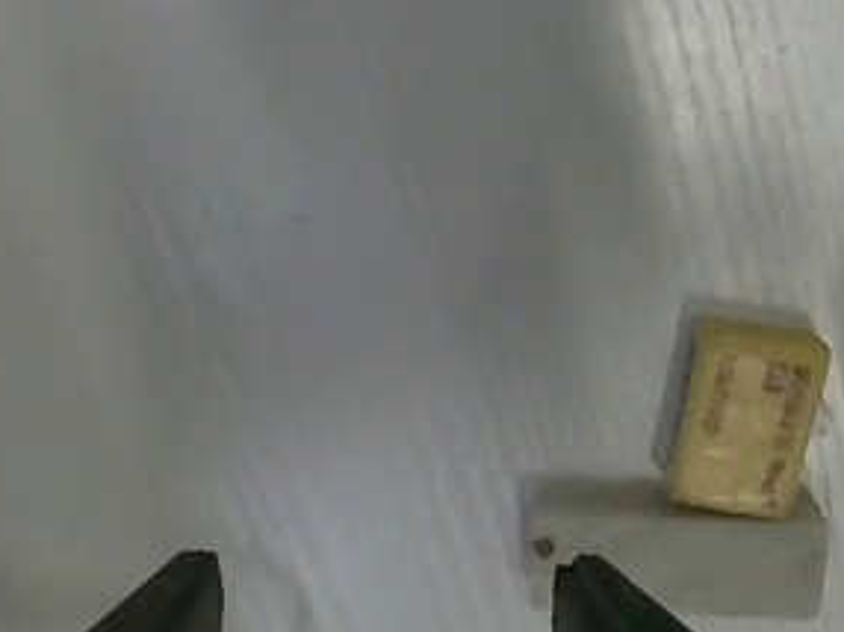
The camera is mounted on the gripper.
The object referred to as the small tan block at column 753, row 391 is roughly 1.3 inches long.
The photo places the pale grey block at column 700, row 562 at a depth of 8.4 inches.
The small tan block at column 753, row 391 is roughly 0.9 inches across.
